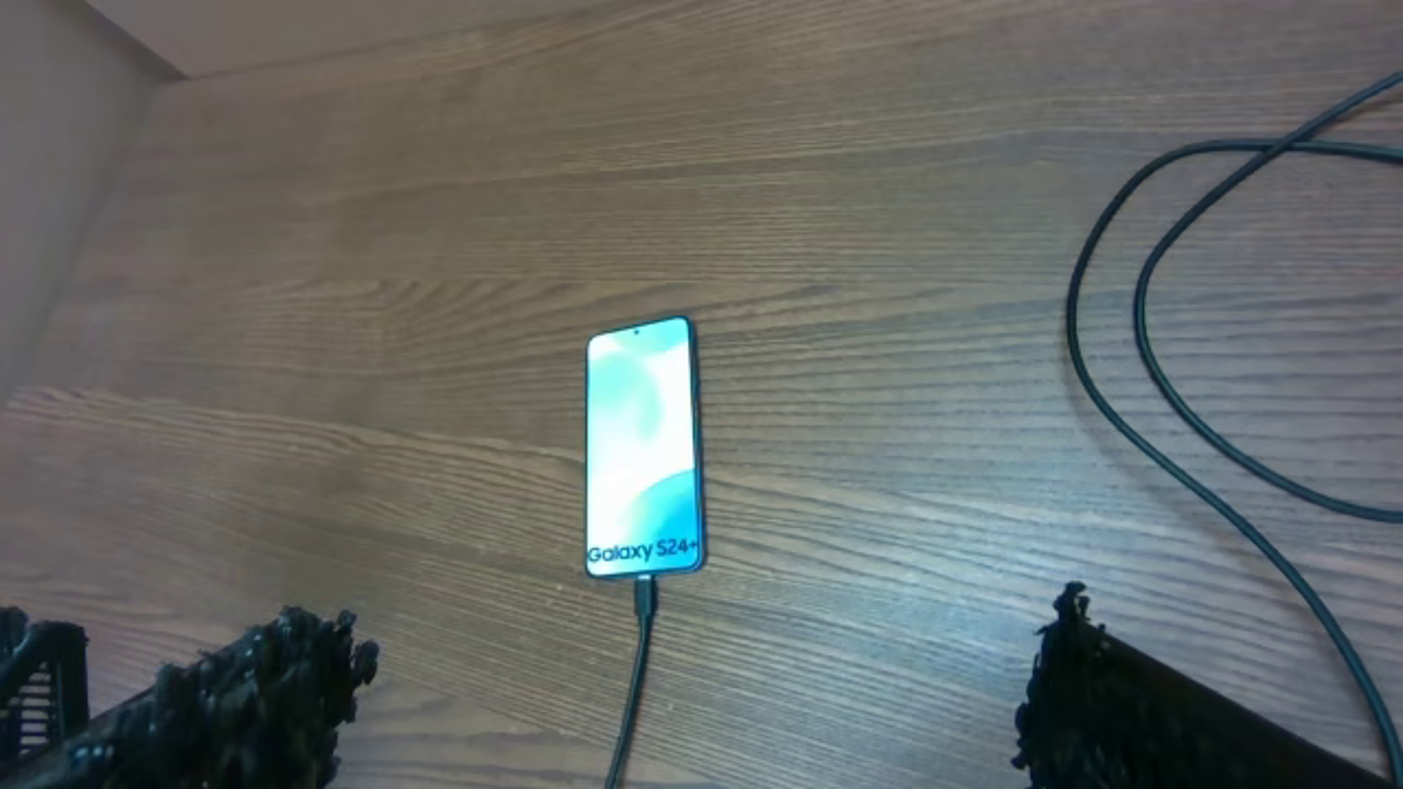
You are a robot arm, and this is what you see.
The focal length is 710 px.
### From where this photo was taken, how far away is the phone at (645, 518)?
41.9 centimetres

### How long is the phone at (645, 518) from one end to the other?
15.5 centimetres

